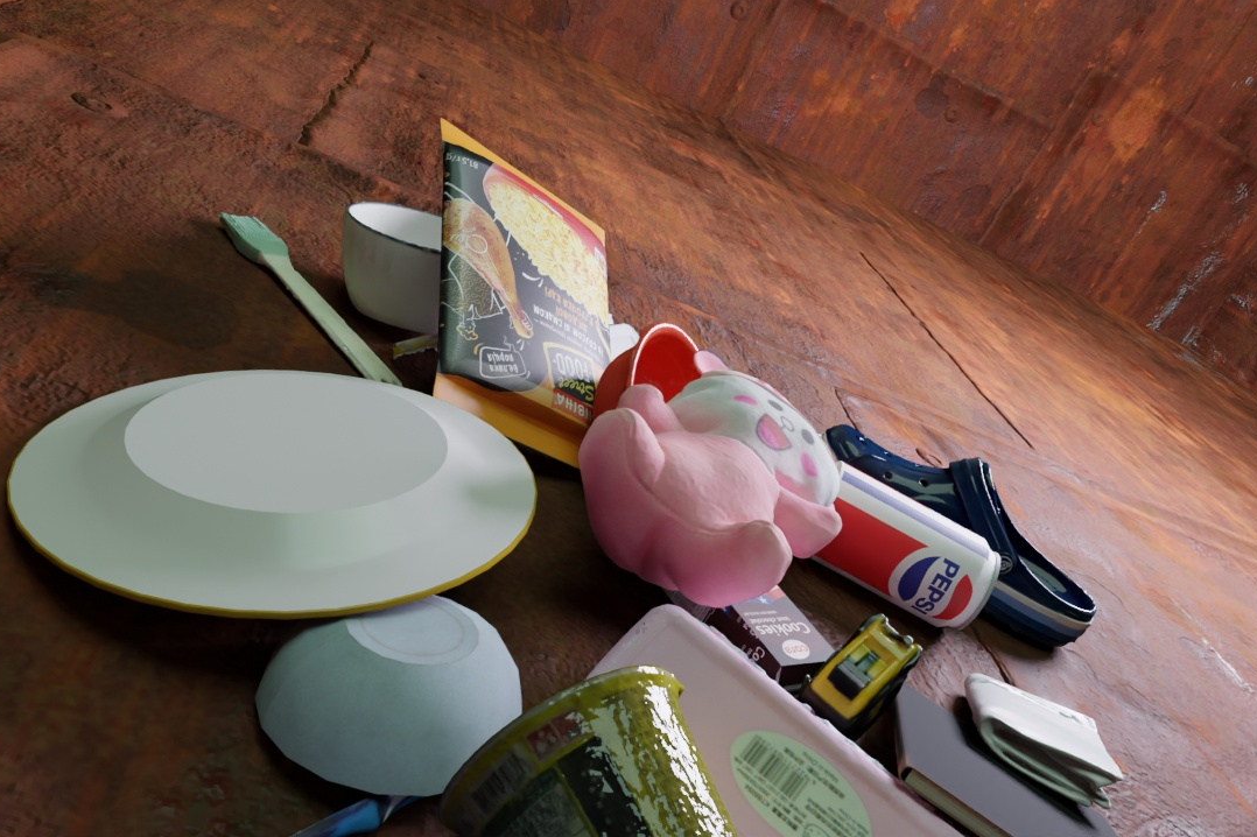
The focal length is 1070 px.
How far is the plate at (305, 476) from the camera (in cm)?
49.8
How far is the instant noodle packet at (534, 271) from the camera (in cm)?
71.1
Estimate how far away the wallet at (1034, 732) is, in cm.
62.8
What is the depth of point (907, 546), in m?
0.710
